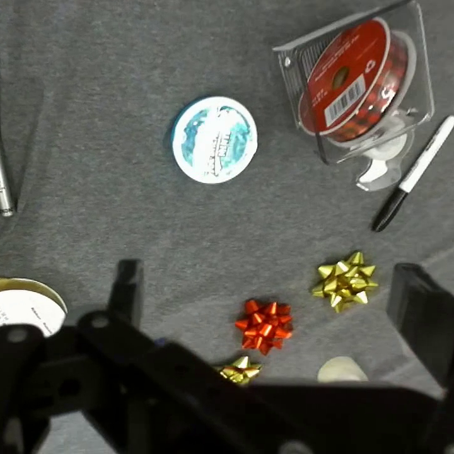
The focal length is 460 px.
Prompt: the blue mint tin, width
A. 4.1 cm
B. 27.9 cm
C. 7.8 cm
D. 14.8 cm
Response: C. 7.8 cm

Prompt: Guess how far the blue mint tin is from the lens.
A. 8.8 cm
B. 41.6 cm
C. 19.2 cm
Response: B. 41.6 cm

